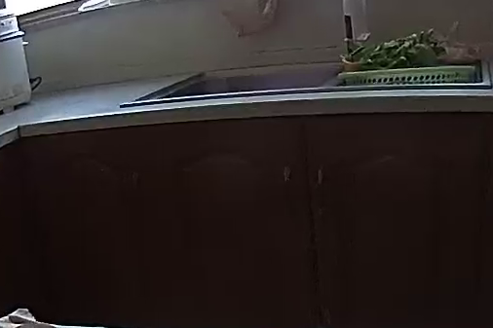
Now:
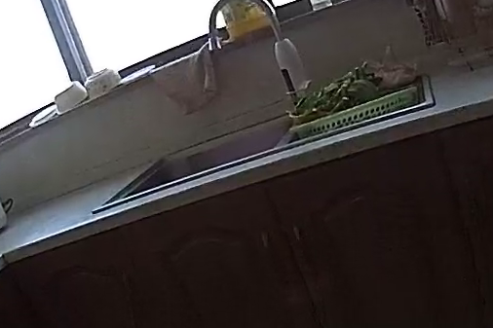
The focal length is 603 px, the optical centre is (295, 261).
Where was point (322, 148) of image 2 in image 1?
[367, 98]
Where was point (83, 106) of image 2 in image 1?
[136, 3]
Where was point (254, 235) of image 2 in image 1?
[277, 167]
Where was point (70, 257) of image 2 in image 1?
[86, 145]
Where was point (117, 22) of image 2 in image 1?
out of view
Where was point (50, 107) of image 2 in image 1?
out of view
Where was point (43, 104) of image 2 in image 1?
out of view
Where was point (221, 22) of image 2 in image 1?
out of view
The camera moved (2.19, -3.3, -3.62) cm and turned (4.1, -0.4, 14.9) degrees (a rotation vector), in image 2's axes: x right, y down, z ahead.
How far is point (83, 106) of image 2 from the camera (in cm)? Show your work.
Same point in image 1: (136, 3)
Lens distortion: too large to triangulate
Depth ≈ 177.7 cm
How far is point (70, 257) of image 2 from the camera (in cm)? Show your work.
Same point in image 1: (86, 145)
Lens distortion: too large to triangulate
Depth ≈ 133.6 cm
